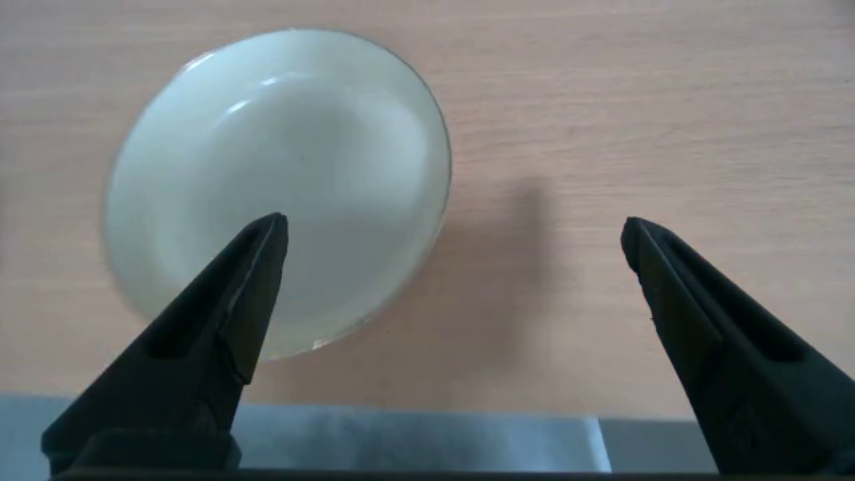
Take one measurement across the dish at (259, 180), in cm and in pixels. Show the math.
Actual size ≈ 12.8 cm
Edge pixels: (129, 133), (433, 243)
Size in the image = √((433 − 129)² + (243 − 133)²) = 323 px
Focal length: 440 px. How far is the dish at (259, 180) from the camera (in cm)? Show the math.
Distance from the camera = focal length × actual size / size in the image = 440 × 12.8 / 323 = 17.4 cm
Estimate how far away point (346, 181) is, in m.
0.185
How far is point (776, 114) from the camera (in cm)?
18.3
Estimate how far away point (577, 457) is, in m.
0.147
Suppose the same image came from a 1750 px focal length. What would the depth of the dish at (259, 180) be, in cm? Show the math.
Distance from the camera = focal length × actual size / size in the image = 1750 × 12.8 / 323 = 69.3 cm
